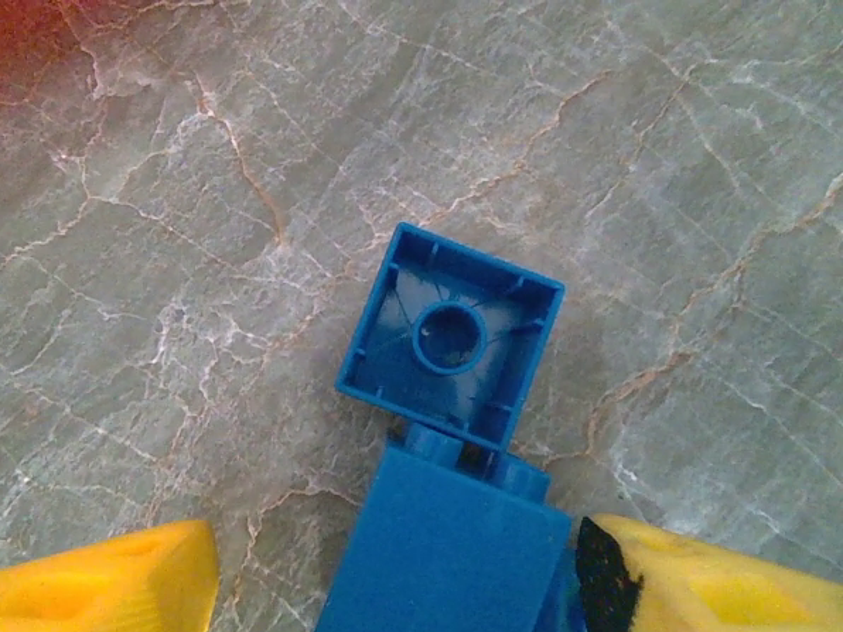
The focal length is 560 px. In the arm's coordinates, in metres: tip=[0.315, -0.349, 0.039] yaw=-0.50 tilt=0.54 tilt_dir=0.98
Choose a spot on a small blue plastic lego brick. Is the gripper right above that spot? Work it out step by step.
Small blue plastic lego brick: pixel (457, 321)
Where the gripper would land: (390, 546)
Gap right in the picture: about 0.014 m
Gap up in the picture: about 0.039 m
Picture right, in the arm's axes = (cos(yaw), sin(yaw)) = (cos(-0.50), sin(-0.50)) = (0.878, -0.479)
Picture up, in the arm's axes = (-sin(yaw), cos(yaw)) = (0.479, 0.878)
Move = gap right * picture right + gap up * picture up = 0.014 * (0.878, -0.479) + 0.039 * (0.479, 0.878) = (0.031, 0.028) m
New position = tip + move = (0.315, -0.349) + (0.031, 0.028) = (0.346, -0.321) m
Length of the move = sqrt(0.031^2 + 0.028^2) = 0.042 m
Lined up (within 0.02 m)? 0.042 >= 0.02, so no
